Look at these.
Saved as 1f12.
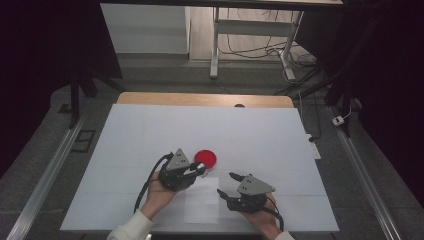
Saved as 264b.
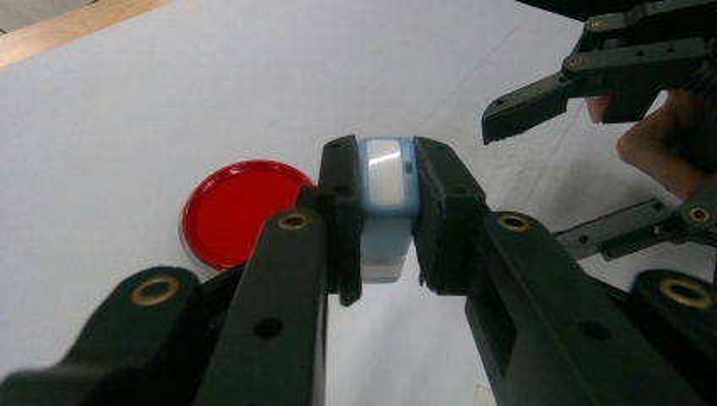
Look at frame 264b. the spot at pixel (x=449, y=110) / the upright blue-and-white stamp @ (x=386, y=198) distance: 21.3 centimetres
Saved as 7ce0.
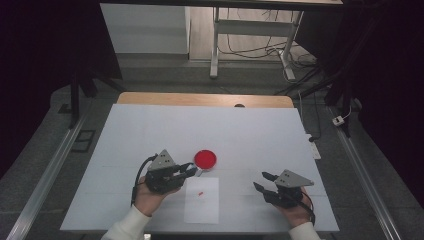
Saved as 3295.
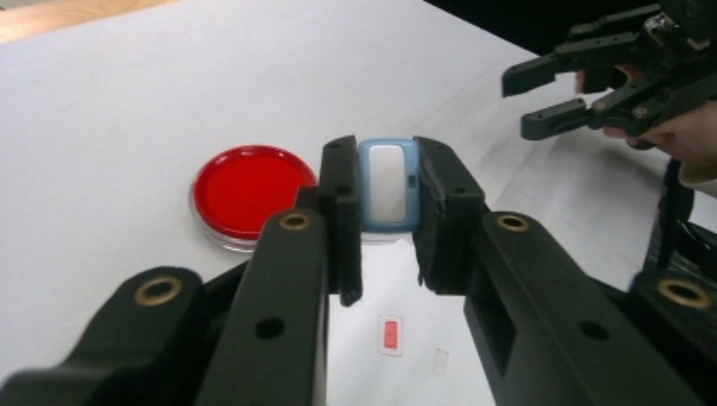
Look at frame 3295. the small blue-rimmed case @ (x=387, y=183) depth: 10.3 centimetres
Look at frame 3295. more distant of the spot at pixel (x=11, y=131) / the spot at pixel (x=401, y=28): The spot at pixel (x=401, y=28)
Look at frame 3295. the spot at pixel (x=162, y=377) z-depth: 5.0 centimetres
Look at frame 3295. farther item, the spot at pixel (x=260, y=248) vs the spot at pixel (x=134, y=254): The spot at pixel (x=134, y=254)
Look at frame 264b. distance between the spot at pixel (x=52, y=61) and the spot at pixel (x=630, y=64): 39.4 centimetres
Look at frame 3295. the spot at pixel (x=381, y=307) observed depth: 21.0 centimetres
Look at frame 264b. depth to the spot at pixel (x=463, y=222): 8.4 centimetres
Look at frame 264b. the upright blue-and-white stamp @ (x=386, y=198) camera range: 10.0 centimetres
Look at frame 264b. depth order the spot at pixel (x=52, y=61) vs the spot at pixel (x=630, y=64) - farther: The spot at pixel (x=52, y=61)
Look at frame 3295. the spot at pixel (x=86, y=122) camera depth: 26.1 centimetres
